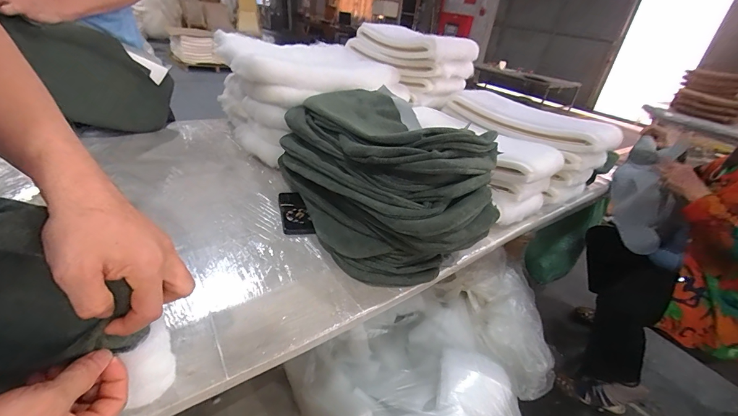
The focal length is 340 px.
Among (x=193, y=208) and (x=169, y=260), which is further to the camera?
(x=193, y=208)

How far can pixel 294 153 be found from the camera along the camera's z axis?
0.73 metres

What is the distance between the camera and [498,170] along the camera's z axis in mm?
785

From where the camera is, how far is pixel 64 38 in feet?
2.85

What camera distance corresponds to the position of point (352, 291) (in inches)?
23.72

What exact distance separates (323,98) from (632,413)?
5.052 ft

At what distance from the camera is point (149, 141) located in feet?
3.33

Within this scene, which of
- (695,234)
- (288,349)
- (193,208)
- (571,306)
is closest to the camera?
(288,349)

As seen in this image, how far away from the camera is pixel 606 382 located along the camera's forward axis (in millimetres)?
1254

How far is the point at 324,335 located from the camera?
529 millimetres

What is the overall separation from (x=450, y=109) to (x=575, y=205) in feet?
1.64

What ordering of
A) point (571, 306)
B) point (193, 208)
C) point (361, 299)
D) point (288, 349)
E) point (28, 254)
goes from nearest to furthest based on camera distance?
1. point (28, 254)
2. point (288, 349)
3. point (361, 299)
4. point (193, 208)
5. point (571, 306)

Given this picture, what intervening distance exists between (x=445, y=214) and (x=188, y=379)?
1.371 feet

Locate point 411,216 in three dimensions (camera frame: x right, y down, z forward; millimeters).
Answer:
(68, 13, 544)

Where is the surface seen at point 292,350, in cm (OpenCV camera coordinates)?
(-11.0, 20.4, 49.2)

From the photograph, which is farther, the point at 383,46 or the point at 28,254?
the point at 383,46

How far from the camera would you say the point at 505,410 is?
2.822 feet

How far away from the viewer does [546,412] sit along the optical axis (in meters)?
1.27

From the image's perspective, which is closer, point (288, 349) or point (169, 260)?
point (169, 260)

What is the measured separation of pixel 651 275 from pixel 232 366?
1343 mm

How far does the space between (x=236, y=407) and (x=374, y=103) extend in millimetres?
1040

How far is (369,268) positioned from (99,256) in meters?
0.41

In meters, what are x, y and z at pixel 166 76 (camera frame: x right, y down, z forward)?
(-0.628, -0.408, 1.067)
